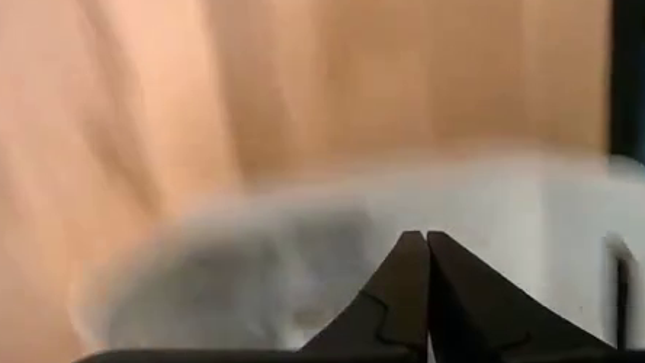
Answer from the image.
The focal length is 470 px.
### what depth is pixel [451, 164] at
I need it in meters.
About 0.224 m

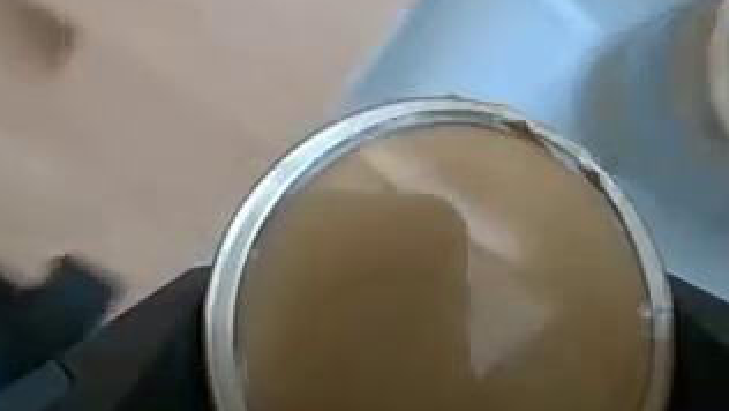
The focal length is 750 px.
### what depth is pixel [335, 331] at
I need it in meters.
About 0.088 m

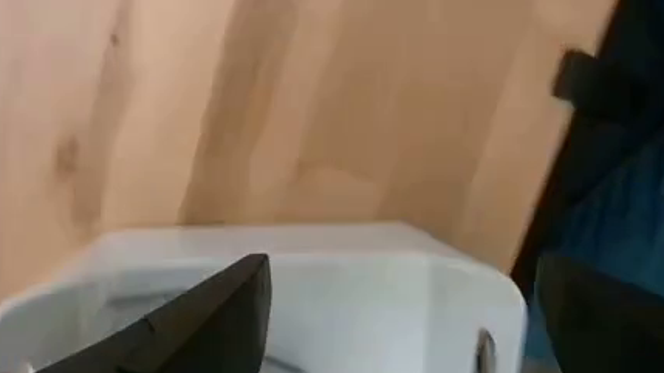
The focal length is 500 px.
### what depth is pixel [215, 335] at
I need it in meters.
About 0.079 m

